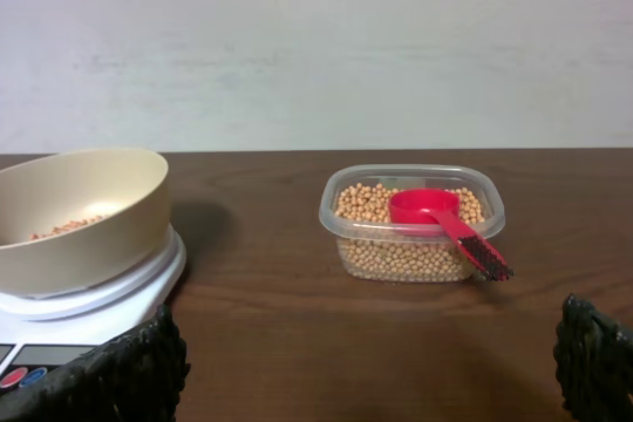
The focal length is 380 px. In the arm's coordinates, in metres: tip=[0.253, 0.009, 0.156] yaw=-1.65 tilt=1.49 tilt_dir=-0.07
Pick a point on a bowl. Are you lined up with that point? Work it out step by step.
Bowl: at (80, 185)
Spot straight below the gripper: below the image
Error right in the image ≈ -0.284 m
Error up in the image ≈ 0.268 m
Image right, in the arm's axes = (cos(yaw), sin(yaw)) = (cos(-1.65), sin(-1.65)) = (-0.079, -0.997)
Image up, in the arm's axes = (-sin(yaw), cos(yaw)) = (0.997, -0.079)
Move = error right · image right + error up · image up = -0.284 · (-0.079, -0.997) + 0.268 · (0.997, -0.079) = (0.290, 0.262) m
Target = tip + move = (0.253, 0.009) + (0.290, 0.262) = (0.543, 0.271) m
Distance to move = √(0.290² + 0.262²) = 0.391 m
Lined up (within 0.02 m)? 0.391 ≥ 0.02, so no
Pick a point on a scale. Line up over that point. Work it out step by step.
Scale: at (46, 329)
Spot straight below the gripper: below the image
Error right in the image ≈ -0.246 m
Error up in the image ≈ 0.136 m
Image right, in the arm's axes = (cos(yaw), sin(yaw)) = (cos(-1.65), sin(-1.65)) = (-0.079, -0.997)
Image up, in the arm's axes = (-sin(yaw), cos(yaw)) = (0.997, -0.079)
Move = error right · image right + error up · image up = -0.246 · (-0.079, -0.997) + 0.136 · (0.997, -0.079) = (0.155, 0.235) m
Target = tip + move = (0.253, 0.009) + (0.155, 0.235) = (0.408, 0.244) m
Distance to move = √(0.155² + 0.235²) = 0.282 m
Lined up already (within 0.02 m)? 0.282 ≥ 0.02, so no
